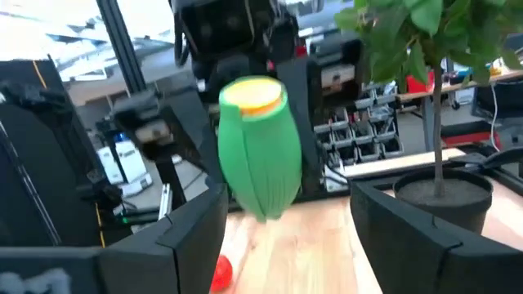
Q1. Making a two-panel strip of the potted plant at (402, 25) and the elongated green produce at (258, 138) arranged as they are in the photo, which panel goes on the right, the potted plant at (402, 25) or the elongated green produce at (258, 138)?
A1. the potted plant

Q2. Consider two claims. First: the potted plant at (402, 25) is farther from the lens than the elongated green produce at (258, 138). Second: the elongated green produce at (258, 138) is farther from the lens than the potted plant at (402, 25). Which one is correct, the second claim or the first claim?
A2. the first claim

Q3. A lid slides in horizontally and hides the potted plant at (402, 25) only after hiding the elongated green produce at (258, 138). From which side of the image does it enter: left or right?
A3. left

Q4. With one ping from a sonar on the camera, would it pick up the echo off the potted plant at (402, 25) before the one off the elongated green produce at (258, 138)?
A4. no

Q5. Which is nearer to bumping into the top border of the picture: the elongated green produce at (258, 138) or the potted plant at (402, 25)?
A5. the potted plant

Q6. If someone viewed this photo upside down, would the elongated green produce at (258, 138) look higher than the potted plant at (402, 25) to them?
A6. yes

